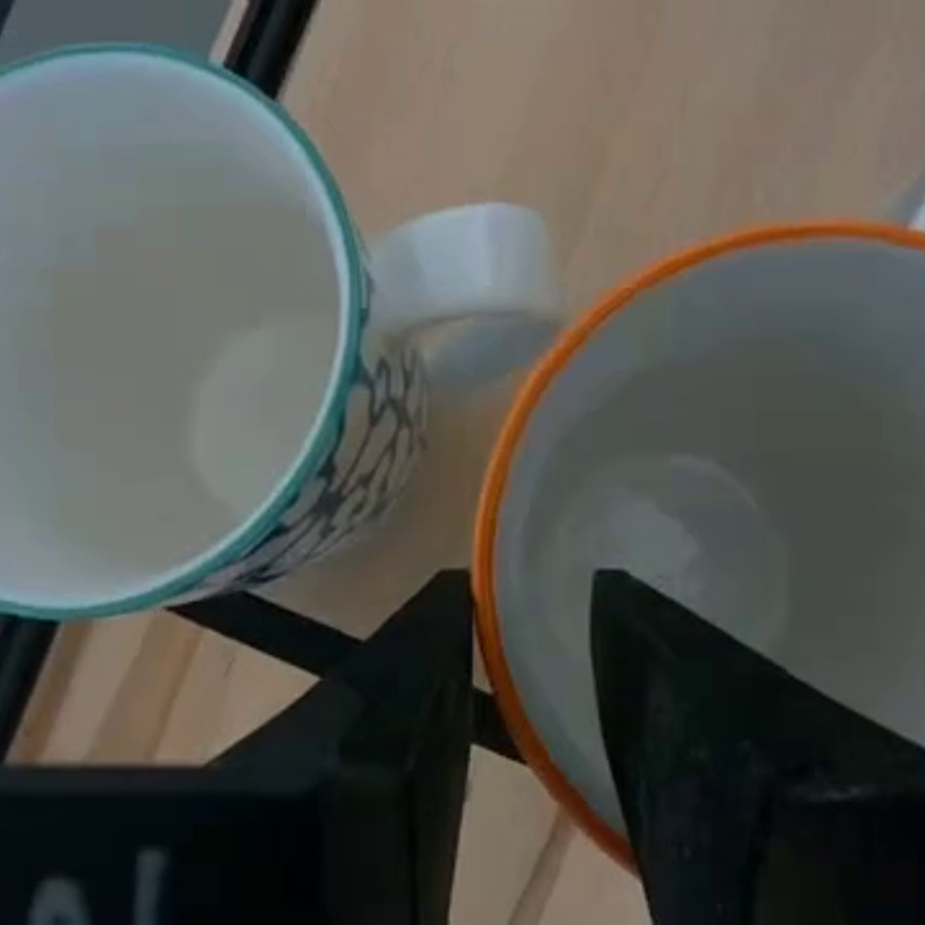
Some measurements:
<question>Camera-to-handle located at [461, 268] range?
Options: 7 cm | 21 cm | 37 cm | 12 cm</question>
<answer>12 cm</answer>
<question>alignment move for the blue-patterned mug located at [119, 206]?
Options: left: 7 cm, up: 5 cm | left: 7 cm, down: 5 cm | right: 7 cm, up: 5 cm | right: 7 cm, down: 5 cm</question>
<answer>left: 7 cm, up: 5 cm</answer>
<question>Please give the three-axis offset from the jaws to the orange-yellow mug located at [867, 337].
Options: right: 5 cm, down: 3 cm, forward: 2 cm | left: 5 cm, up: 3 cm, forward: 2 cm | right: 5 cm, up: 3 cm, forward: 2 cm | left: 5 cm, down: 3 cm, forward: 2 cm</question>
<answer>right: 5 cm, up: 3 cm, forward: 2 cm</answer>
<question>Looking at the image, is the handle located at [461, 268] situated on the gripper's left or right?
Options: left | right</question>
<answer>left</answer>
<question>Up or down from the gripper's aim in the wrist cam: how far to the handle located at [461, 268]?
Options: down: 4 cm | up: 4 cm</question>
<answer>up: 4 cm</answer>
